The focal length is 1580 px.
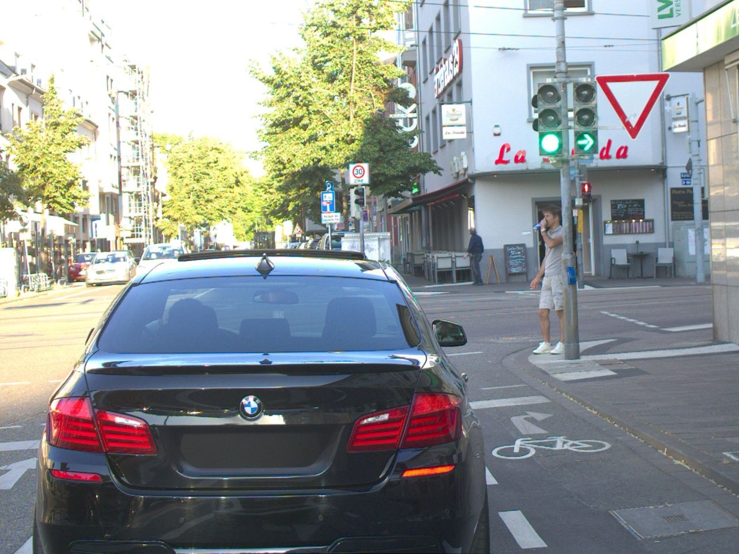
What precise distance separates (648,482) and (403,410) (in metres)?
4.04

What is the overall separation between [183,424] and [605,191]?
4191 centimetres

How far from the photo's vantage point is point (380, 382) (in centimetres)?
574

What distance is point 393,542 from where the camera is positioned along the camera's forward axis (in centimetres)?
564

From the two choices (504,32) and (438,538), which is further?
(504,32)

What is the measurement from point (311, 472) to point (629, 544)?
2559mm

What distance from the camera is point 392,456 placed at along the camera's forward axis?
5832 millimetres

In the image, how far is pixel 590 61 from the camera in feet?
153

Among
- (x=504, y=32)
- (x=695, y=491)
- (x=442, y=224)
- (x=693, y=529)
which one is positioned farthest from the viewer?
(x=442, y=224)

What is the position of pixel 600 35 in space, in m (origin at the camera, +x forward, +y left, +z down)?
(46.69, -6.80, -7.07)

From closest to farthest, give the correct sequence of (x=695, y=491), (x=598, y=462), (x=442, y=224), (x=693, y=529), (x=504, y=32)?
1. (x=693, y=529)
2. (x=695, y=491)
3. (x=598, y=462)
4. (x=504, y=32)
5. (x=442, y=224)

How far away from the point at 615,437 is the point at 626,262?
35614 millimetres

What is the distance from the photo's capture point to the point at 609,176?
154 feet

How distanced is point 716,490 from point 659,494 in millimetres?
323

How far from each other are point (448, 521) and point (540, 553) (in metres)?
2.13

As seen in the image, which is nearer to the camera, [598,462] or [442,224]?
[598,462]

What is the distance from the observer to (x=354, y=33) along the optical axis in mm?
49698

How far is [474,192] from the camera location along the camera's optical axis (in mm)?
50882

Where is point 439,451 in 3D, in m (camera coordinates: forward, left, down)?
(5.90, -0.26, 0.65)

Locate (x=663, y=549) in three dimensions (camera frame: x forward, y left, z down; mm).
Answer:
(7637, -1417, 1305)

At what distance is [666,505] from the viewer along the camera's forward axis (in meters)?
8.70

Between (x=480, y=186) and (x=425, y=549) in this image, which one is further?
(x=480, y=186)

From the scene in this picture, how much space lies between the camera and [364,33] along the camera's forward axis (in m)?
50.3
